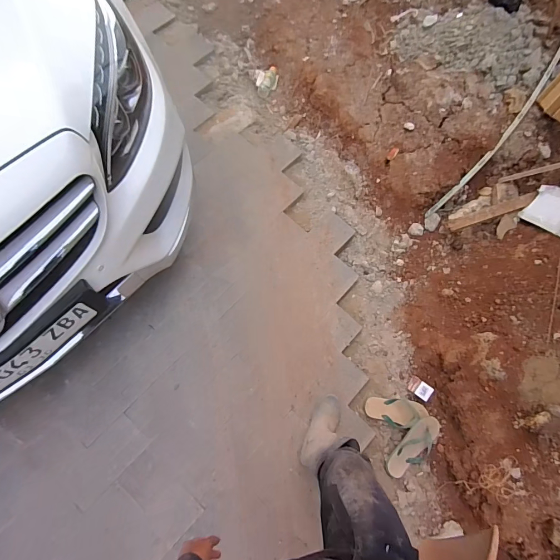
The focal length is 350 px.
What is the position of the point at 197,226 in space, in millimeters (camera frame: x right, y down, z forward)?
(-361, -224, 1565)

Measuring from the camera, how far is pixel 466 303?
1.46m

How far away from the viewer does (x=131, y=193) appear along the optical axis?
1.06 m

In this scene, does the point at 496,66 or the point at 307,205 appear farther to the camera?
the point at 496,66

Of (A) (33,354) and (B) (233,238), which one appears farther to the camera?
(B) (233,238)

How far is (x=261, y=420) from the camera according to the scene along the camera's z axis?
4.235ft

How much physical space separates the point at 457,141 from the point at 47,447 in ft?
7.25

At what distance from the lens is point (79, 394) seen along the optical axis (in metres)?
1.29

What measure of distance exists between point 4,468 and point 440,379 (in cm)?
164.2

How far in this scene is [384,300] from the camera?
5.065ft

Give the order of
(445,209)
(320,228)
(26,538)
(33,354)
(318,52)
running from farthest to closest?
1. (318,52)
2. (445,209)
3. (320,228)
4. (26,538)
5. (33,354)

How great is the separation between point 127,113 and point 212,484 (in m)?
1.25

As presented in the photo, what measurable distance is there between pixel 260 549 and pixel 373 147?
1816 millimetres

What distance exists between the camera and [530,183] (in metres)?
1.72

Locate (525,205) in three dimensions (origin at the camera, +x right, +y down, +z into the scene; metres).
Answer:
(1.175, -0.346, 1.652)

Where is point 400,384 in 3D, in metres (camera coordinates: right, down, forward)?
(0.509, 0.448, 1.410)

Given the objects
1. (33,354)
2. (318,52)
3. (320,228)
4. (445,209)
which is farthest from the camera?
(318,52)

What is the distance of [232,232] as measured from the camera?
1574 millimetres

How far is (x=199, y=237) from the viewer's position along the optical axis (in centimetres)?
155.0

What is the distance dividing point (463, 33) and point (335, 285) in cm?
162.4

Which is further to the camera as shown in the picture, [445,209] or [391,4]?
[391,4]

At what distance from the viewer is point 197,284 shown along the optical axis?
1.50m

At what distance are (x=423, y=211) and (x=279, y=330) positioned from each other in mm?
952
